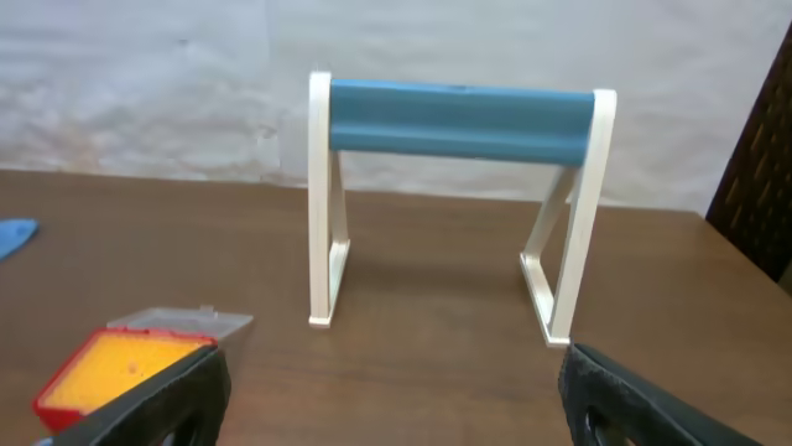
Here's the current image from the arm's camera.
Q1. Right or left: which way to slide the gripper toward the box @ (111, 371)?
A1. left

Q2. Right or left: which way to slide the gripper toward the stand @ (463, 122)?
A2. right

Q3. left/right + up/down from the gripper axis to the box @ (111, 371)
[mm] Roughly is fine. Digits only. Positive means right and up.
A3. (-258, -215)

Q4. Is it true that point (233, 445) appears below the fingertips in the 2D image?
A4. yes

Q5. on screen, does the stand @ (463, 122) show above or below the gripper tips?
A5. above

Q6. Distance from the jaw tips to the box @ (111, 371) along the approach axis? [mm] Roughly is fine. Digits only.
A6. 180

